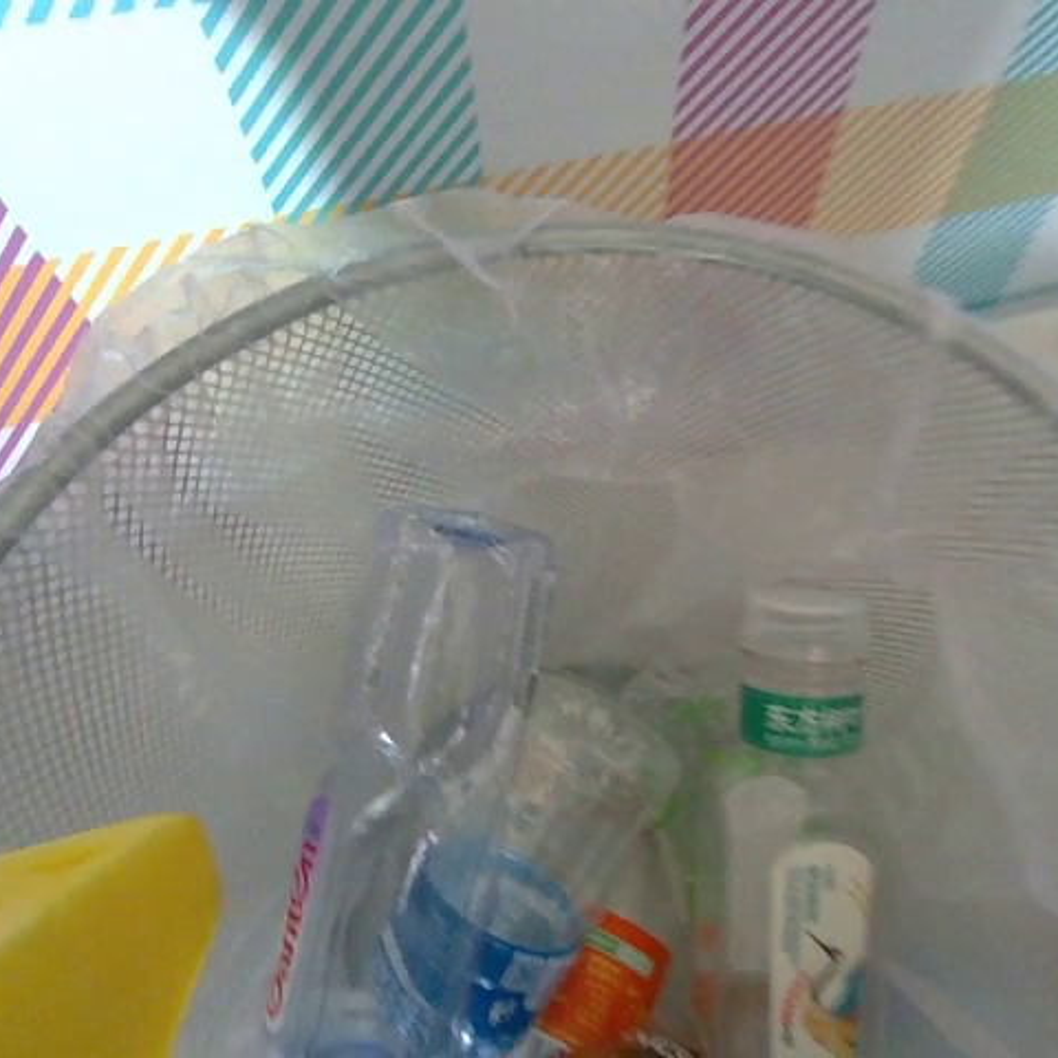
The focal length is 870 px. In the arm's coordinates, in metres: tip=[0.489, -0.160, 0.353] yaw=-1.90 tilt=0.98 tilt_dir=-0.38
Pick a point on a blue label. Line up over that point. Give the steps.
Blue label: pixel (446, 882)
Going straight down, the gripper lands at: (587, 980)
Offset right in the picture ≈ -0.048 m
Offset up in the picture ≈ 0.026 m
Picture right, in the arm's axes = (cos(yaw), sin(yaw)) = (cos(-1.90), sin(-1.90)) = (-0.323, -0.946)
Picture up, in the arm's axes = (-sin(yaw), cos(yaw)) = (0.946, -0.323)
Move = offset right × picture right + offset up × picture up = -0.048 × (-0.323, -0.946) + 0.026 × (0.946, -0.323) = (0.040, 0.037) m
Goal = tip + move = (0.489, -0.160) + (0.040, 0.037) = (0.529, -0.123) m
Distance to move = √(0.040² + 0.037²) = 0.054 m
Lined up already (within 0.02 m)? 0.054 ≥ 0.02, so no
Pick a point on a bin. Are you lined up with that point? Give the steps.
Bin: pixel (1052, 441)
Going straight down, the gripper lands at: (587, 980)
Offset right in the picture ≈ 0.095 m
Offset up in the picture ≈ 0.098 m
Picture right, in the arm's axes = (cos(yaw), sin(yaw)) = (cos(-1.90), sin(-1.90)) = (-0.323, -0.946)
Picture up, in the arm's axes = (-sin(yaw), cos(yaw)) = (0.946, -0.323)
Move = offset right × picture right + offset up × picture up = 0.095 × (-0.323, -0.946) + 0.098 × (0.946, -0.323) = (0.062, -0.122) m
Goal = tip + move = (0.489, -0.160) + (0.062, -0.122) = (0.551, -0.282) m
Distance to move = √(0.062² + (-0.122)²) = 0.137 m
Lined up (within 0.02 m)? 0.137 ≥ 0.02, so no
